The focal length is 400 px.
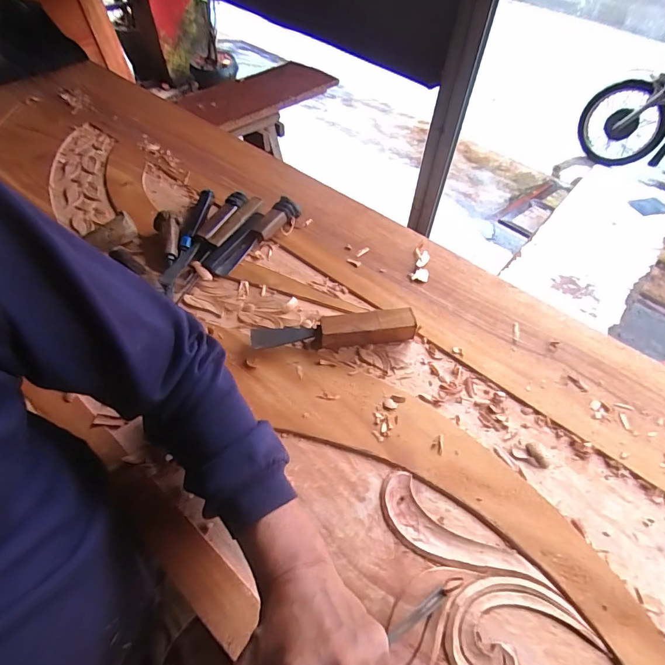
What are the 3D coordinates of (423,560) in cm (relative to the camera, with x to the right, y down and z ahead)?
(9.1, 22.6, 39.6)

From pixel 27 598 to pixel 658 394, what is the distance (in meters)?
0.68

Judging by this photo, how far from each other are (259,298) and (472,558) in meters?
0.42

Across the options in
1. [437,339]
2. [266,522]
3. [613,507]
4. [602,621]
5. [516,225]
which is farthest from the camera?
[516,225]

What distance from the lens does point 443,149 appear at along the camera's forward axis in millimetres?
1402

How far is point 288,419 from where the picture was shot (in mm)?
481

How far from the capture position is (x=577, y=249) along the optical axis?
710 mm

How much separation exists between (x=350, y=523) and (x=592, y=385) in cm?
36.2

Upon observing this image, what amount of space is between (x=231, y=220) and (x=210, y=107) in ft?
1.65

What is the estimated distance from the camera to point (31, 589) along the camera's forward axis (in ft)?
0.85

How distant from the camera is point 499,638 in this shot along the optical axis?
360mm

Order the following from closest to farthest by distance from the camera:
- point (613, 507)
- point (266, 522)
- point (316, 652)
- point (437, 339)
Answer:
point (316, 652) → point (266, 522) → point (613, 507) → point (437, 339)

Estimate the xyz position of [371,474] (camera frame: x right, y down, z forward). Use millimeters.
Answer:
(44, 159, 448)

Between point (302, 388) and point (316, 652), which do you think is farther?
point (302, 388)

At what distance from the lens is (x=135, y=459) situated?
0.44m

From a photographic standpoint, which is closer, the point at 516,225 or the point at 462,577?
the point at 462,577

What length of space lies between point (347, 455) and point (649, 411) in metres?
0.39

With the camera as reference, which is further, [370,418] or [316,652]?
[370,418]

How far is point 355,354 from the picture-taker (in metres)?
0.54

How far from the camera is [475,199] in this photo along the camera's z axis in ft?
7.64

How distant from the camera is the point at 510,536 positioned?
0.41 metres

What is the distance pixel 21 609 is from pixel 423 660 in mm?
313

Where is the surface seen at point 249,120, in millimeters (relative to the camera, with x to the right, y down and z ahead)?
(-209, -536, 1008)
